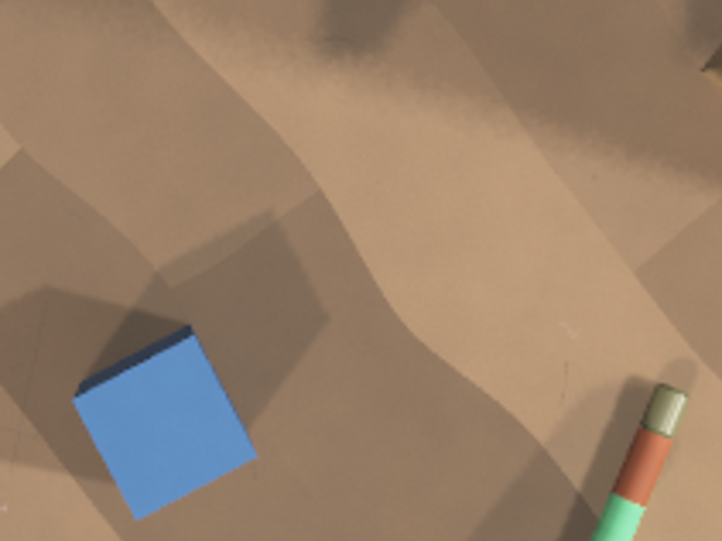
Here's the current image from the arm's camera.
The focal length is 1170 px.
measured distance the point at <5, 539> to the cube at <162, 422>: 2.3 inches
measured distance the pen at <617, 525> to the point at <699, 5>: 4.9 inches
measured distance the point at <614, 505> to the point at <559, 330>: 1.7 inches
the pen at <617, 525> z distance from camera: 11.4 inches
